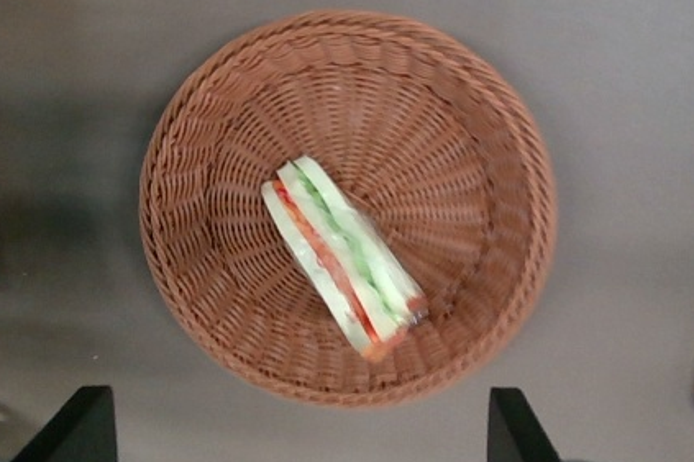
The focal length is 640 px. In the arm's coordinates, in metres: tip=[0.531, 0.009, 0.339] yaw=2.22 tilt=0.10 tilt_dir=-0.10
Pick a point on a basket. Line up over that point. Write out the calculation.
Basket: at (348, 210)
Going straight down, the gripper lands at: (363, 161)
Gap right in the picture ≈ -0.009 m
Gap up in the picture ≈ -0.026 m
Picture right, in the arm's axes = (cos(yaw), sin(yaw)) = (cos(2.22), sin(2.22)) = (-0.605, 0.797)
Picture up, in the arm's axes = (-sin(yaw), cos(yaw)) = (-0.797, -0.605)
Move = gap right × picture right + gap up × picture up = -0.009 × (-0.605, 0.797) + (-0.026) × (-0.797, -0.605) = (0.026, 0.009) m
Target = tip + move = (0.531, 0.009) + (0.026, 0.009) = (0.557, 0.018) m
Distance to move = √(0.026² + 0.009²) = 0.028 m
Lined up to begin with (within 0.02 m)? 0.028 ≥ 0.02, so no
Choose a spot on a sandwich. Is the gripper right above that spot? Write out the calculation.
Sandwich: at (342, 256)
Going straight down, the gripper lands at: (363, 161)
Gap right in the picture ≈ -0.012 m
Gap up in the picture ≈ -0.050 m
Picture right, in the arm's axes = (cos(yaw), sin(yaw)) = (cos(2.22), sin(2.22)) = (-0.605, 0.797)
Picture up, in the arm's axes = (-sin(yaw), cos(yaw)) = (-0.797, -0.605)
Move = gap right × picture right + gap up × picture up = -0.012 × (-0.605, 0.797) + (-0.050) × (-0.797, -0.605) = (0.047, 0.021) m
Target = tip + move = (0.531, 0.009) + (0.047, 0.021) = (0.578, 0.030) m
Distance to move = √(0.047² + 0.021²) = 0.051 m
Lined up (within 0.02 m)? 0.051 ≥ 0.02, so no
